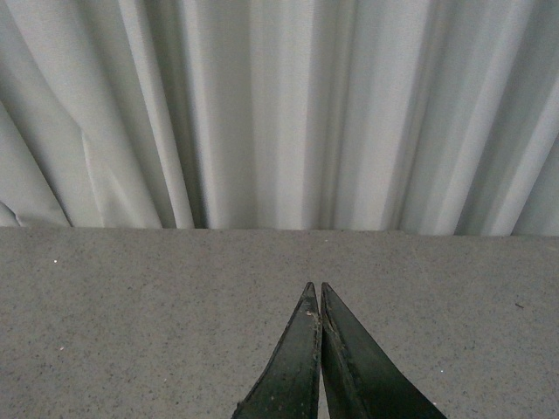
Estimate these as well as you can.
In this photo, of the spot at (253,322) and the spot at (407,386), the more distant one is the spot at (253,322).
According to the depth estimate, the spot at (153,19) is 42.7 cm from the camera.
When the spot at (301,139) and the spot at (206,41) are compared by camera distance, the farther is the spot at (301,139).
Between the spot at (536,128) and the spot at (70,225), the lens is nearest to the spot at (536,128).
